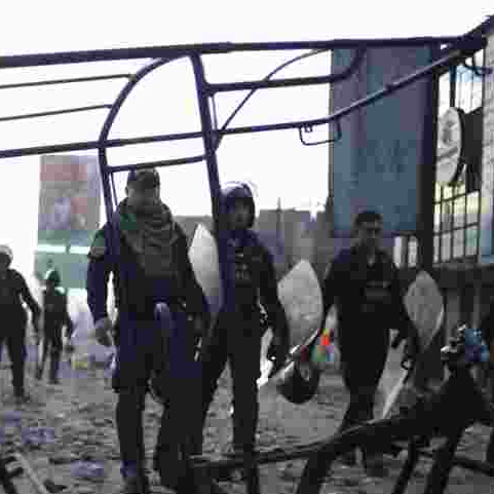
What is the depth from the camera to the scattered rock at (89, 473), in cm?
598.0
